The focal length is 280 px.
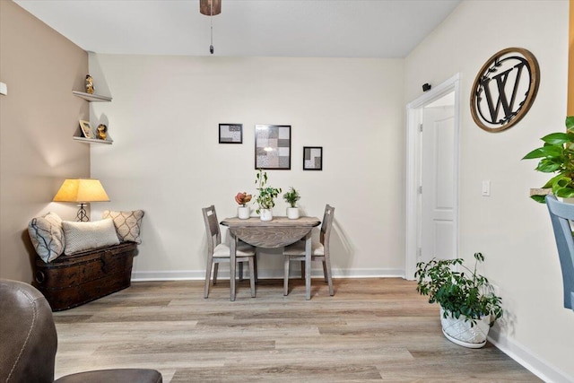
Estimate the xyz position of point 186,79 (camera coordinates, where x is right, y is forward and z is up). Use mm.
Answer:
(-1161, 3260, 1302)

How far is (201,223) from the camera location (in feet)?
10.9

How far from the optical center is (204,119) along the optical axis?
329 cm

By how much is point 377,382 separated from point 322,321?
0.72 metres

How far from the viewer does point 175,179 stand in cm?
328

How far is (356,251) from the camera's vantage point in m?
3.38

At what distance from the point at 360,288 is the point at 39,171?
334cm

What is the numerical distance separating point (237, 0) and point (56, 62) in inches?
77.5

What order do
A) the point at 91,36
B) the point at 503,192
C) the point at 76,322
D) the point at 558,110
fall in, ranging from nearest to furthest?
the point at 558,110
the point at 503,192
the point at 76,322
the point at 91,36

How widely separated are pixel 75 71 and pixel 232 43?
68.1 inches

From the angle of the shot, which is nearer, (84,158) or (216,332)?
(216,332)

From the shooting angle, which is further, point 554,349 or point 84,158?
point 84,158

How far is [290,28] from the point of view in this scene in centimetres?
266

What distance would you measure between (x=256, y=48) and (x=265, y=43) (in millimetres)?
160

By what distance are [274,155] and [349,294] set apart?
172 cm

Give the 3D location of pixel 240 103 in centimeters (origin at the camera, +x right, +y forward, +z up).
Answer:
(-54, 329, 103)

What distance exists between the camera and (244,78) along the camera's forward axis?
10.8 feet

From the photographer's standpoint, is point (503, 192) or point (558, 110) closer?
point (558, 110)

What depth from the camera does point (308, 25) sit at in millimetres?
2619

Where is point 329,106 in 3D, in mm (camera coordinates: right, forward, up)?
(506, 3332, 1011)

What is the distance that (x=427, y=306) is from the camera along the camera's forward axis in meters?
2.54

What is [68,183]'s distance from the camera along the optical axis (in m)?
2.72

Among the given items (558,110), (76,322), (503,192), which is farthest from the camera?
(76,322)
